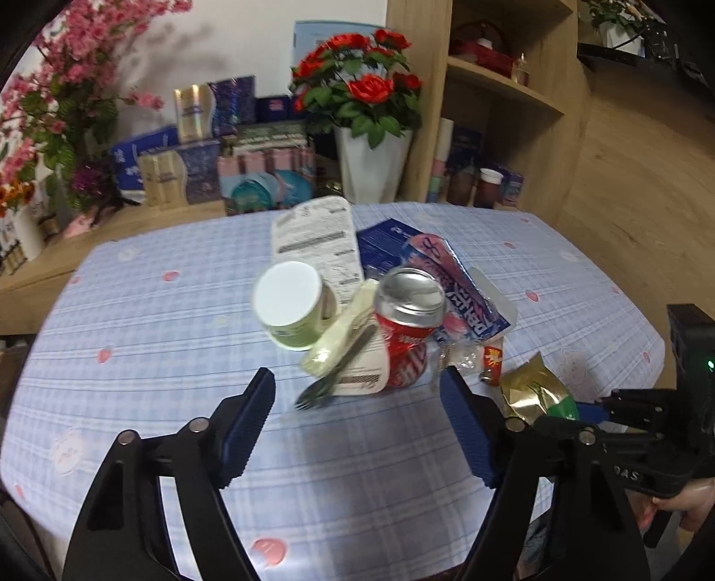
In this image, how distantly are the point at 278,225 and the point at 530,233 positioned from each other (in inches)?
22.81

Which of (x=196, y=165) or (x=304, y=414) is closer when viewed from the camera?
(x=304, y=414)

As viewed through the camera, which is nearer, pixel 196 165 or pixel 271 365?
pixel 271 365

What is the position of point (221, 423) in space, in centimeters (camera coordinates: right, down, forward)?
(-4.3, 4.1, 7.4)

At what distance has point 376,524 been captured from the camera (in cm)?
15.3

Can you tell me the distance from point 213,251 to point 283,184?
20.3 centimetres

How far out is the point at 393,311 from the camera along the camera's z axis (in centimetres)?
18.6

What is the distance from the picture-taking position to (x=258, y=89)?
61.1cm

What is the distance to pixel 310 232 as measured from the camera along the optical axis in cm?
31.9

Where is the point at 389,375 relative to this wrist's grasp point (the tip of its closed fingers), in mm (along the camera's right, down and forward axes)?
(27, 26, 78)

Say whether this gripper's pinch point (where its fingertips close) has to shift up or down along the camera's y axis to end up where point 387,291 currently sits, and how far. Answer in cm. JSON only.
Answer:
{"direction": "up", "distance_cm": 3.9}

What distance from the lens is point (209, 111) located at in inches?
19.63

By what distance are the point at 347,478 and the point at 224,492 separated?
101 mm

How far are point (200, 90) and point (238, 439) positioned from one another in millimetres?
748

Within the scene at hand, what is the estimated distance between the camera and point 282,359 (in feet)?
0.870

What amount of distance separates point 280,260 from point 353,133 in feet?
0.944

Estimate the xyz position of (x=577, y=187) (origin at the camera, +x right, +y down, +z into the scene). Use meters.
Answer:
(0.691, -0.340, 0.597)

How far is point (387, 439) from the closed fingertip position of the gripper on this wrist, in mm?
121

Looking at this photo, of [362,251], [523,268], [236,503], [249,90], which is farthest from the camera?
[249,90]

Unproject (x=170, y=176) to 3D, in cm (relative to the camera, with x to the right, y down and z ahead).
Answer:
(-48.2, -31.5, 54.7)

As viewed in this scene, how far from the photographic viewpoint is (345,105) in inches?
16.65

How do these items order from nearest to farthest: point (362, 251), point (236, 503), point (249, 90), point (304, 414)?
point (236, 503), point (304, 414), point (362, 251), point (249, 90)

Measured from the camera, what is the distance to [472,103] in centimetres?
72.0

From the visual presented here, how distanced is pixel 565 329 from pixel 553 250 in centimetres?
28.9

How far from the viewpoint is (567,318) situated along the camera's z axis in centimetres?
34.0

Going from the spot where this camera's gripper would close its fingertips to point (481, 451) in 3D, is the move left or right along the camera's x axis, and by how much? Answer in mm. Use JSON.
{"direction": "right", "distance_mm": 39}

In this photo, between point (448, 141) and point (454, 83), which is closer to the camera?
point (448, 141)
